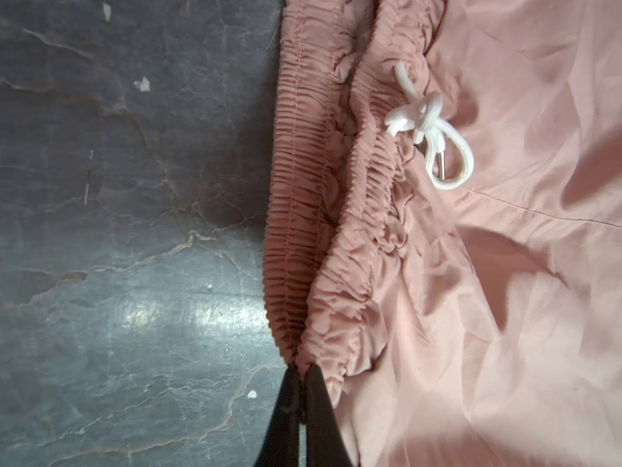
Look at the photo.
1. What's the camera depth reading for the waistband at x=296, y=203?
(A) 132 millimeters
(B) 223 millimeters
(C) 78 millimeters
(D) 46 millimeters
A
2. Ranking pixel x=317, y=364 and pixel x=364, y=23 by distance from the camera, which comes out farther?
(A) pixel x=364, y=23
(B) pixel x=317, y=364
A
3. How far is pixel x=477, y=188 from where the picture was taken?
(A) 85 millimeters
(B) 367 millimeters
(C) 176 millimeters
C
